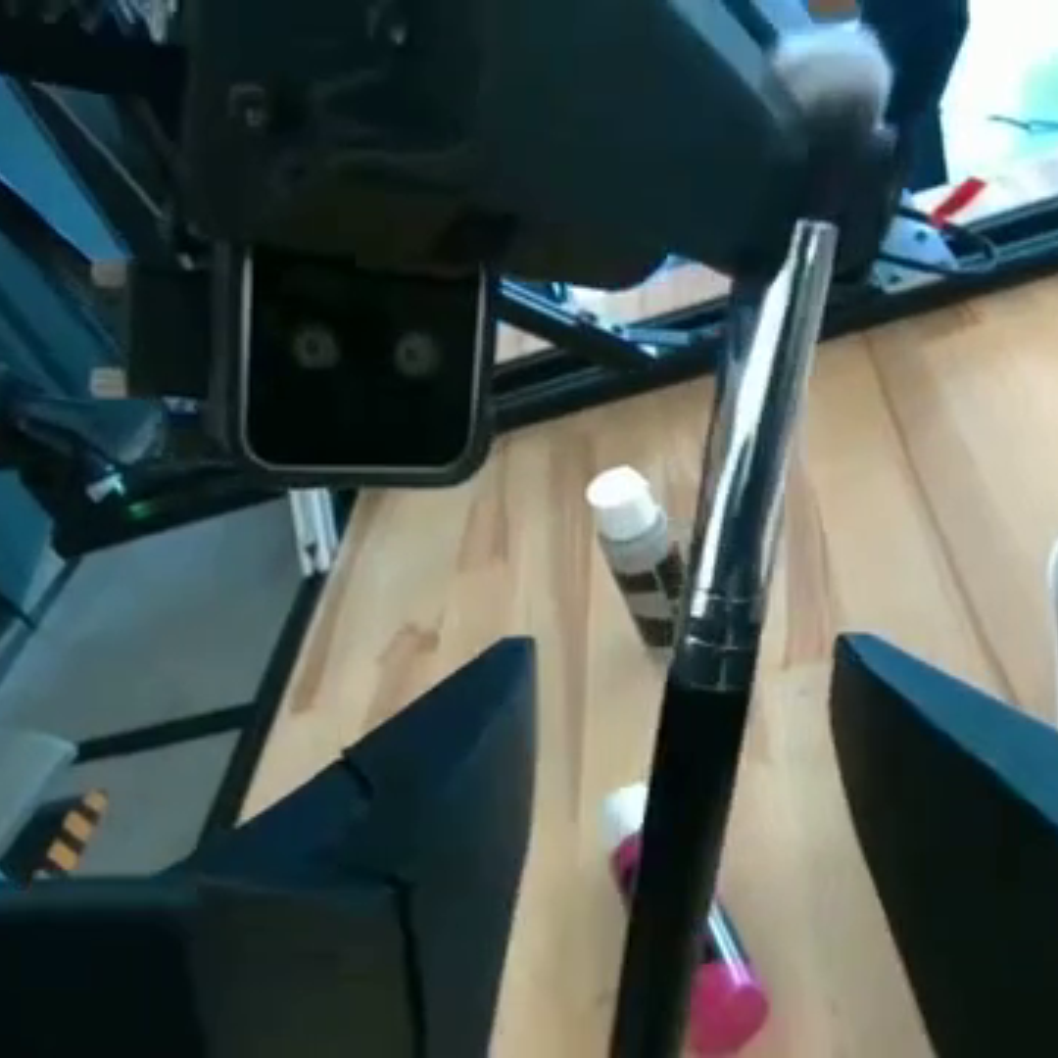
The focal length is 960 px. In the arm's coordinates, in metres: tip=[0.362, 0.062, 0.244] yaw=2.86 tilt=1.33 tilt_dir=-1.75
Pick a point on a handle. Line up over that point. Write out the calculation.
Handle: at (695, 706)
Going straight down, the gripper lands: below the image
Offset right in the image ≈ 0.002 m
Offset up in the image ≈ -0.018 m (as if seen from straight overhead; perspective puts the point's pixel above the landing spot)
Image right, in the arm's axes = (cos(yaw), sin(yaw)) = (cos(2.86), sin(2.86)) = (-0.961, 0.278)
Image up, in the arm's axes = (-sin(yaw), cos(yaw)) = (-0.278, -0.961)
Move = offset right × image right + offset up × image up = 0.002 × (-0.961, 0.278) + (-0.018) × (-0.278, -0.961) = (0.003, 0.018) m
New position = tip + move = (0.362, 0.062) + (0.003, 0.018) = (0.365, 0.080) m
Distance to move = √(0.003² + 0.018²) = 0.018 m
Lined up to begin with (within 0.02 m)? 0.018 < 0.02, so yes
